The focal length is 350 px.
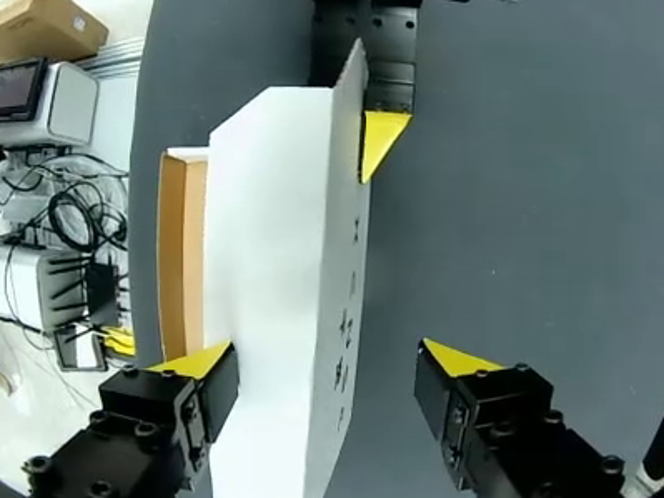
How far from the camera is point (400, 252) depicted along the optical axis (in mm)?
273

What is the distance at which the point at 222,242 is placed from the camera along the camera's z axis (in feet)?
0.379

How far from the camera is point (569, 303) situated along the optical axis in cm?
28.0

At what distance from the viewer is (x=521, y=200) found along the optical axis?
0.269 metres

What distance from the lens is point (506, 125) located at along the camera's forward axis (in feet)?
0.858

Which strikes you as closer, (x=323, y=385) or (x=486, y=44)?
(x=323, y=385)

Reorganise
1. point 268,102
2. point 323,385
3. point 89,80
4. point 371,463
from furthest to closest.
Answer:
point 89,80 → point 371,463 → point 323,385 → point 268,102

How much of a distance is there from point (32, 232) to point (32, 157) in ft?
0.820

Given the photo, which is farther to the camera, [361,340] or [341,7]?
[361,340]

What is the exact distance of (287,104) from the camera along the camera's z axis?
0.108 meters

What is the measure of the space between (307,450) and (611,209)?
347mm

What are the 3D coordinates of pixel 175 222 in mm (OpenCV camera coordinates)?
(-121, -19, 253)

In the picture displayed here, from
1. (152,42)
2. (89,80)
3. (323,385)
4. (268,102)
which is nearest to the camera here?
(268,102)

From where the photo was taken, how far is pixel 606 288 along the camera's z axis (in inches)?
10.99

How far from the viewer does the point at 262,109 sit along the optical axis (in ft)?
0.361

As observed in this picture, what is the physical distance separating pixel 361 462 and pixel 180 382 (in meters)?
0.287

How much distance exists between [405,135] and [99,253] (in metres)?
1.032

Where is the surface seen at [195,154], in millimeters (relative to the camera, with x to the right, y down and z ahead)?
(-100, -68, 236)

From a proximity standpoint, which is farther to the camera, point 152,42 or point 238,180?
point 152,42

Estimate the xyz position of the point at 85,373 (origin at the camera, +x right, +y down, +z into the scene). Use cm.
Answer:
(-97.3, 51.7, 108.2)

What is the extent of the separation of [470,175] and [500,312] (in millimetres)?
121

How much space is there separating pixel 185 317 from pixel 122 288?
0.848m

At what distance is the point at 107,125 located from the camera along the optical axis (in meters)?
0.886
